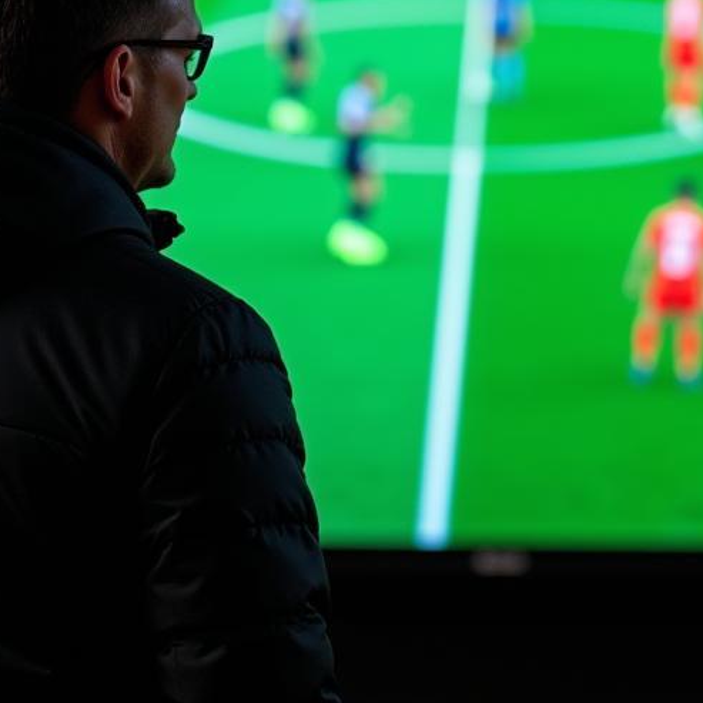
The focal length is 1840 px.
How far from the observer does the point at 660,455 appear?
4830mm

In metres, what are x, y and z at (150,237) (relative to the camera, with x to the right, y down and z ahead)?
(-0.19, -0.11, 1.77)

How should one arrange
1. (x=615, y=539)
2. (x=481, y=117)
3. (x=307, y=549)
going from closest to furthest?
(x=307, y=549)
(x=615, y=539)
(x=481, y=117)

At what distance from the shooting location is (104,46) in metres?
1.75

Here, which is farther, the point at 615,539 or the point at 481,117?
the point at 481,117

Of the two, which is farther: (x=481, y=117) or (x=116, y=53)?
(x=481, y=117)

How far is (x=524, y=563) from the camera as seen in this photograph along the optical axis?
185 inches

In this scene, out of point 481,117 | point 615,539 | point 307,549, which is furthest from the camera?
point 481,117

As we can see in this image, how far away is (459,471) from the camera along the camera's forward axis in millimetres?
4893

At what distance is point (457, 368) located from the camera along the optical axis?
16.9 ft

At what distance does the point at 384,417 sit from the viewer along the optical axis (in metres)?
4.99

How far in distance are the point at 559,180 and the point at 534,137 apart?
26cm

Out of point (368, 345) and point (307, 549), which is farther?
point (368, 345)

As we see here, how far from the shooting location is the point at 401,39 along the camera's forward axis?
584 centimetres

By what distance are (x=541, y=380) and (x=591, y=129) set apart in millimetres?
844

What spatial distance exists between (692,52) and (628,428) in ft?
4.50

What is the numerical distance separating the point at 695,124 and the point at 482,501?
140 cm

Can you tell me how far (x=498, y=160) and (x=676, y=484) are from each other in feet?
4.54

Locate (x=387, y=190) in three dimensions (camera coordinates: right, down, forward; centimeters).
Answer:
(10, -47, 536)

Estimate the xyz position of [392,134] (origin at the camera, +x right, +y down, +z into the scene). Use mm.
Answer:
(122, -647, 5488)

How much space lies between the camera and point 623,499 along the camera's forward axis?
4.77 metres

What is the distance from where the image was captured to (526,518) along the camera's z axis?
188 inches

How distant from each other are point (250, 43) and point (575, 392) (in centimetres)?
183
